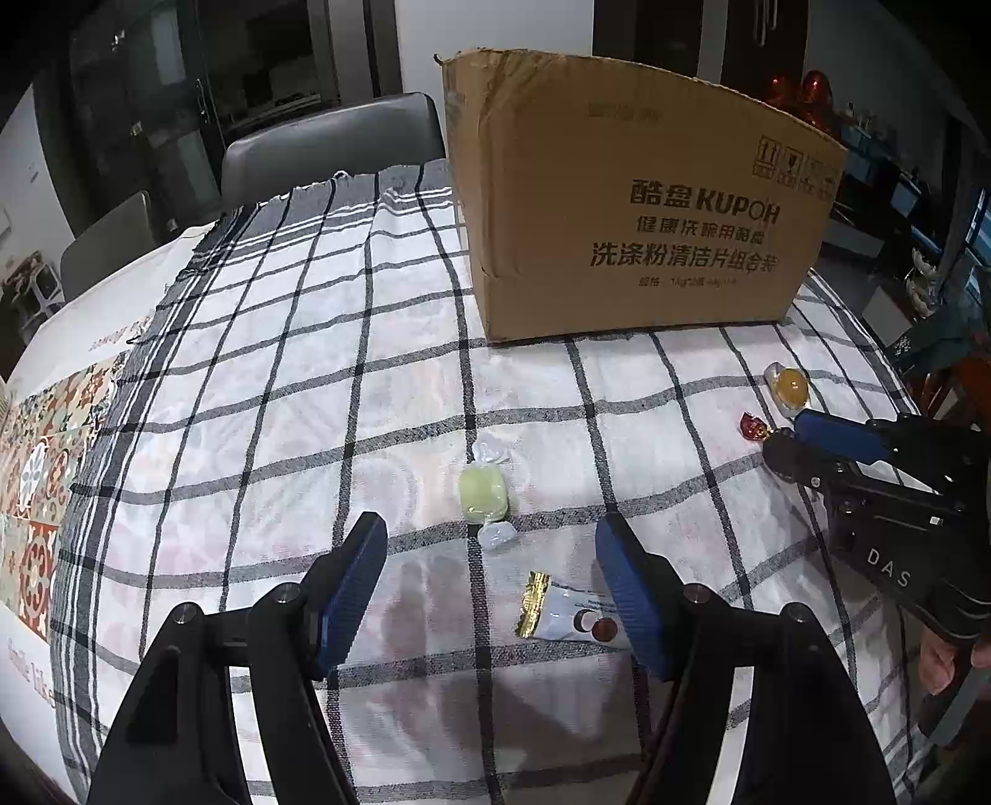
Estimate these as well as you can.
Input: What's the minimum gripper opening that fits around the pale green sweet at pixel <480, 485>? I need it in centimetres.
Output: 1.9 cm.
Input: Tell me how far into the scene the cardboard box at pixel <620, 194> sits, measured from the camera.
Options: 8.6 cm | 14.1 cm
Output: 14.1 cm
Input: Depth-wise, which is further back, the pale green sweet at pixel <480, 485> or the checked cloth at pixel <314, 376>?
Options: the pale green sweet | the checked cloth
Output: the checked cloth
